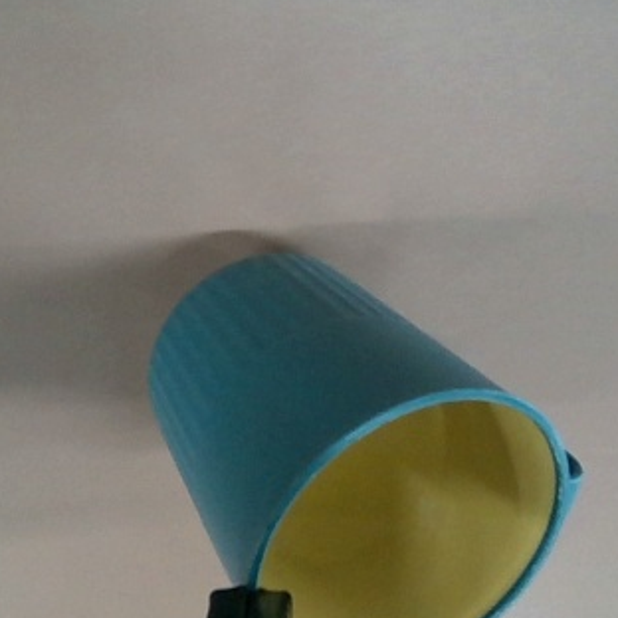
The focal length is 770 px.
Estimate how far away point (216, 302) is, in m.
0.219
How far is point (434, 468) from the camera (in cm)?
21.9
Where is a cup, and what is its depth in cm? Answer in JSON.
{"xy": [367, 478], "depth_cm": 22.9}
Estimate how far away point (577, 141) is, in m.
0.251
